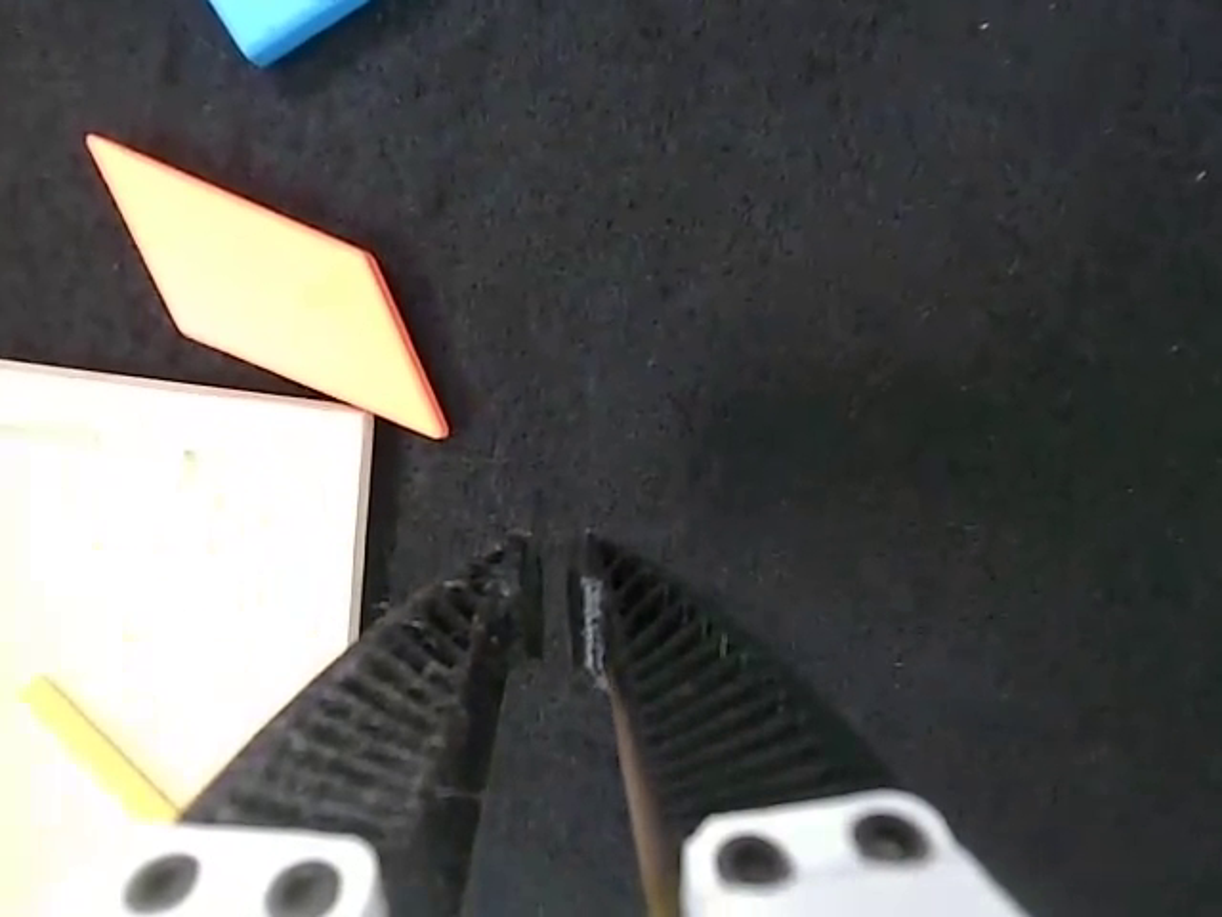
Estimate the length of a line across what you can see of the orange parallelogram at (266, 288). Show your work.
Physical span ≈ 2.8 cm
Endpoints: (237, 357), (296, 220)
Span in the image = √((296 - 237)² + (357 - 220)²) = 149 px
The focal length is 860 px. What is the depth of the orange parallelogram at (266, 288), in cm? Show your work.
Distance = focal length · physical span / span in the image = 860 · 2.8 / 149 = 16.2 cm
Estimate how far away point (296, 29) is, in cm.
14.3
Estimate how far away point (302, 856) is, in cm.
7.5
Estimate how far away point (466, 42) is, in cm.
15.1
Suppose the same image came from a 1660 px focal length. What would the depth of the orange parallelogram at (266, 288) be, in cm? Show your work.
Distance = focal length · physical span / span in the image = 1660 · 2.8 / 149 = 31.2 cm
